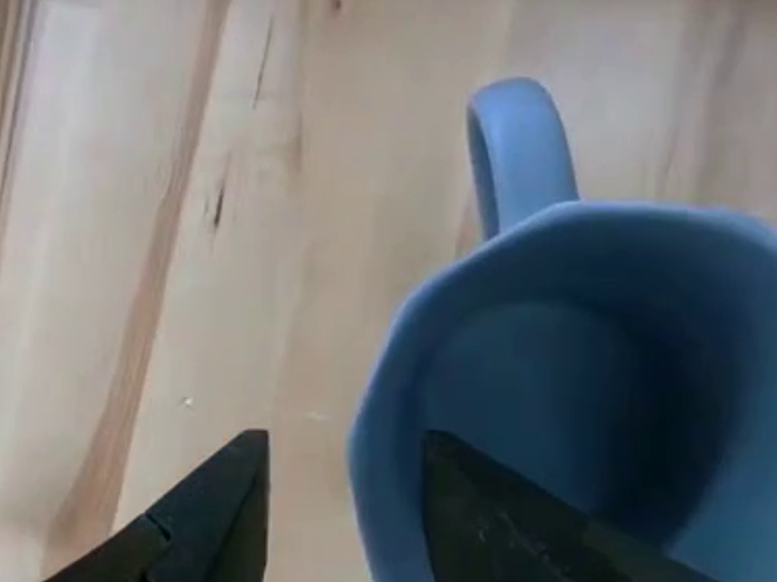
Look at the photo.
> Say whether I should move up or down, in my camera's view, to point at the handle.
up
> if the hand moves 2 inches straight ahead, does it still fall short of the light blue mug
no
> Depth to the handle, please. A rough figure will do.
about 5 inches
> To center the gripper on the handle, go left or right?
right
